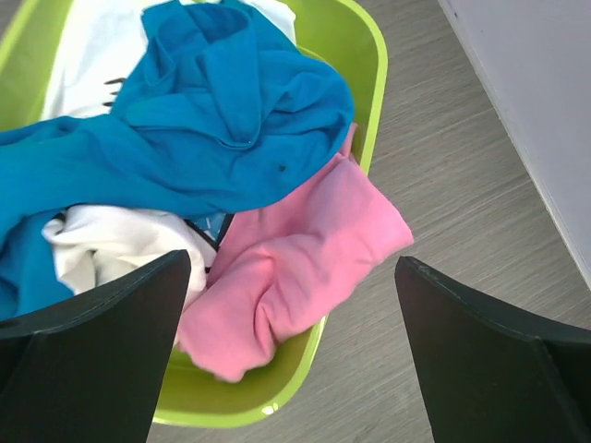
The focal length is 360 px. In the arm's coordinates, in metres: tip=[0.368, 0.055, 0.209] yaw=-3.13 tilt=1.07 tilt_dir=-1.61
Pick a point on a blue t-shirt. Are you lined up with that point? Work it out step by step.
Blue t-shirt: at (212, 120)
Going straight down, the gripper lands at: (276, 276)
Gap right in the image ≈ -0.052 m
Gap up in the image ≈ 0.118 m
Image right, in the arm's axes = (cos(yaw), sin(yaw)) = (cos(-3.13), sin(-3.13)) = (-1.000, -0.012)
Image up, in the arm's axes = (-sin(yaw), cos(yaw)) = (0.012, -1.000)
Move = gap right × image right + gap up × image up = -0.052 × (-1.000, -0.012) + 0.118 × (0.012, -1.000) = (0.053, -0.117) m
New position = tip + move = (0.368, 0.055) + (0.053, -0.117) = (0.421, -0.062) m
Length of the move = √(0.053² + (-0.117)²) = 0.128 m
Lined up (within 0.02 m)? 0.128 ≥ 0.02, so no
